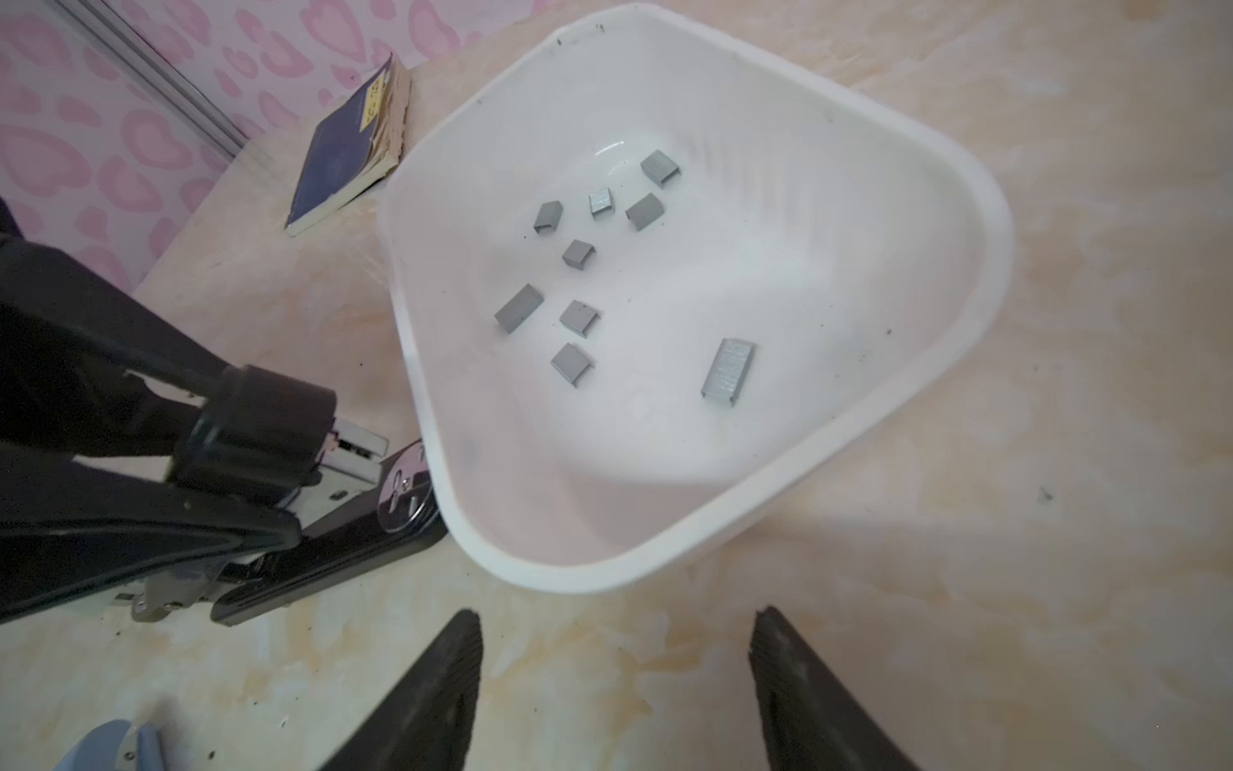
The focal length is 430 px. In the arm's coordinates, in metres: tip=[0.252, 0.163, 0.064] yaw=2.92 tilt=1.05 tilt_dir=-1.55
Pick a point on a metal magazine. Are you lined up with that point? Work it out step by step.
Metal magazine: pixel (354, 447)
Spot straight below the gripper: (677, 641)
Gap right in the picture ≈ -0.074 m
Gap up in the picture ≈ 0.046 m
Picture right, in the arm's axes = (cos(yaw), sin(yaw)) = (cos(2.92), sin(2.92)) = (-0.976, 0.220)
Picture up, in the arm's axes = (-sin(yaw), cos(yaw)) = (-0.220, -0.976)
Move = gap right × picture right + gap up × picture up = -0.074 × (-0.976, 0.220) + 0.046 × (-0.220, -0.976) = (0.062, -0.061) m
Goal = tip + move = (0.252, 0.163) + (0.062, -0.061) = (0.314, 0.102) m
Distance to move = √(0.062² + (-0.061)²) = 0.087 m
Lined up (within 0.02 m)? 0.087 ≥ 0.02, so no
